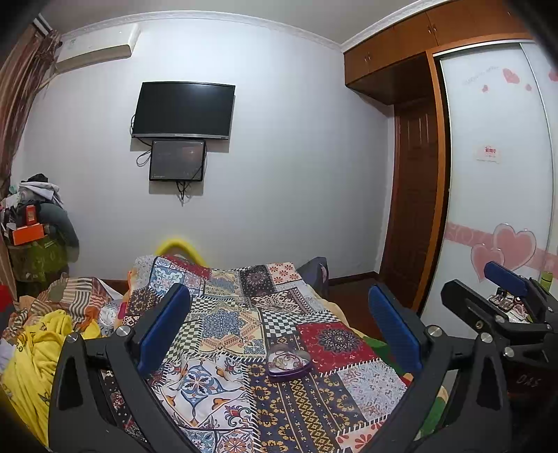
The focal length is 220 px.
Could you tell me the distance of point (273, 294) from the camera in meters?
0.873

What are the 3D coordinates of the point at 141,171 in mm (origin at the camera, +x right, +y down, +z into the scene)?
(-998, -380, 1284)

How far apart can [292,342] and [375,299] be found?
0.463 metres

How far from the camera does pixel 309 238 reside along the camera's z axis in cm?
189.3

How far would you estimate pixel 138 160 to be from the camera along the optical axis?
1256mm

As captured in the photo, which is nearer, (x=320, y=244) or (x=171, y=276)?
(x=171, y=276)

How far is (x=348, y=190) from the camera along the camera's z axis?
194.6 centimetres

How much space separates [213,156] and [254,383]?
4.766 feet

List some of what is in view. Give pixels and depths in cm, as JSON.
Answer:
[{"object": "wooden door", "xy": [415, 209], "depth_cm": 172.1}, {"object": "patchwork bedspread", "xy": [227, 321], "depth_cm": 53.8}, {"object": "small purple heart-shaped jewelry box", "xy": [288, 363], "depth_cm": 39.2}]

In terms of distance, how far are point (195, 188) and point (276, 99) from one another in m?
0.963

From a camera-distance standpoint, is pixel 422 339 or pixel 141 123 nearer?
pixel 422 339

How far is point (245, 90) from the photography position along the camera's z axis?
143.1cm

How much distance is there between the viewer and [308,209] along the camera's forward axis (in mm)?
1827

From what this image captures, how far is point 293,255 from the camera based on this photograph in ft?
6.127

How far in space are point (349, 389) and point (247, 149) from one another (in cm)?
156.7

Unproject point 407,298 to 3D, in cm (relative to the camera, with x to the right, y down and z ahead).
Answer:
(123.1, 71.6, 170.7)

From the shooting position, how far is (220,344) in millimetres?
432

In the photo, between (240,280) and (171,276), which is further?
(240,280)
